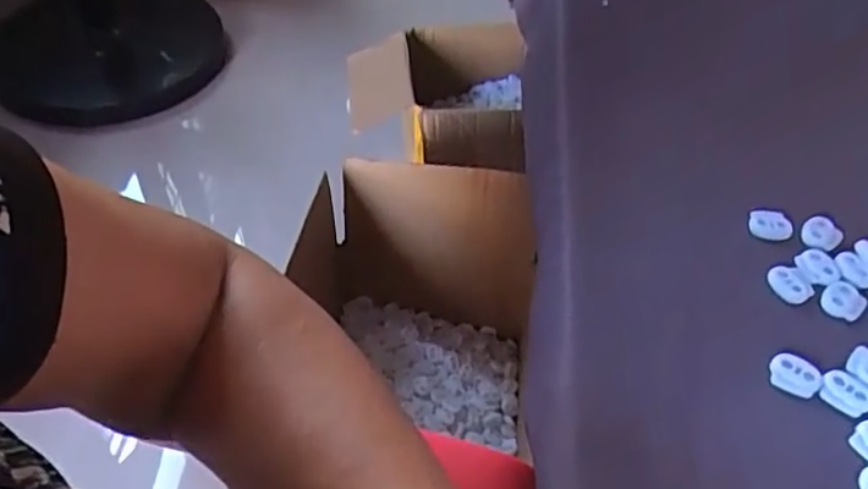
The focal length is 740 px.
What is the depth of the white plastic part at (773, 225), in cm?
40.9
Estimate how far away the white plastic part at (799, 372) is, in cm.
34.2
